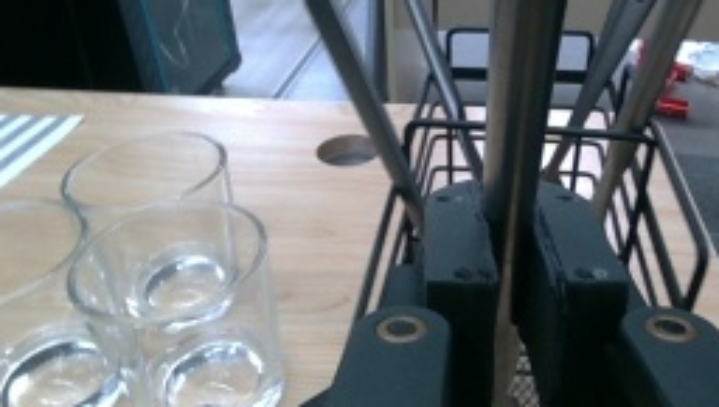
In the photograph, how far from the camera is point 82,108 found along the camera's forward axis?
574 millimetres

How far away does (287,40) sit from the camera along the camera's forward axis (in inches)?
101.89

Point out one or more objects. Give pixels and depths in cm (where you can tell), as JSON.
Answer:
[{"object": "utensil", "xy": [526, 29], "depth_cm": 7.0}, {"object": "basket", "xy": [664, 197]}]

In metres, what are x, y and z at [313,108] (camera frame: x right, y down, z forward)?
(-0.039, -0.084, 0.547)

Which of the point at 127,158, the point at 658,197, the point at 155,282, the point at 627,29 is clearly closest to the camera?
the point at 627,29

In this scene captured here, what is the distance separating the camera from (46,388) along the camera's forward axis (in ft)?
0.876

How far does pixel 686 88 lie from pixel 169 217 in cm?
215.3

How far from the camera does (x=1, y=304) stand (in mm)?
236

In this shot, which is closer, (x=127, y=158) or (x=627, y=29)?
(x=627, y=29)

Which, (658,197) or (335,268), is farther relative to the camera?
(658,197)

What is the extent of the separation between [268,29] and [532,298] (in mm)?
2755

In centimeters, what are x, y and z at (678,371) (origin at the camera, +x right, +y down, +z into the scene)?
(3.4, 1.8, 6.1)

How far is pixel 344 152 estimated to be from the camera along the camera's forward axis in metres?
0.478

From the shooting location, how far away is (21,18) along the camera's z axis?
1.455m

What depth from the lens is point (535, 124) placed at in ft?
0.259

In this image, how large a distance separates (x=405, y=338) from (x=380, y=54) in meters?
1.734

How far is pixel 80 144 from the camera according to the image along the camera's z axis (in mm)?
517

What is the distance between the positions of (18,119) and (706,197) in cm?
148.9
